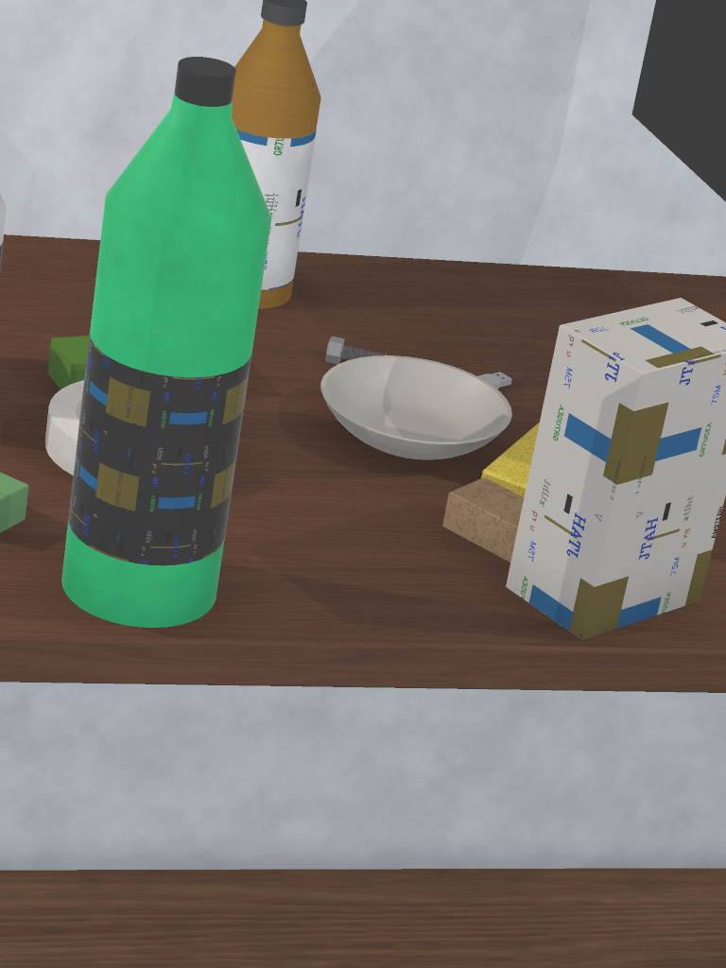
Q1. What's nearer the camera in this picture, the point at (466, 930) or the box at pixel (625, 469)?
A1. Going with the box at pixel (625, 469).

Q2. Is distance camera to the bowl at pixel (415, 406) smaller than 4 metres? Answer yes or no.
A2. yes

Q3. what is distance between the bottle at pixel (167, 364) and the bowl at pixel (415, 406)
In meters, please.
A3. I get 0.39 metres.

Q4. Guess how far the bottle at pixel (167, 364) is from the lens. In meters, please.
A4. It's 1.38 metres away.

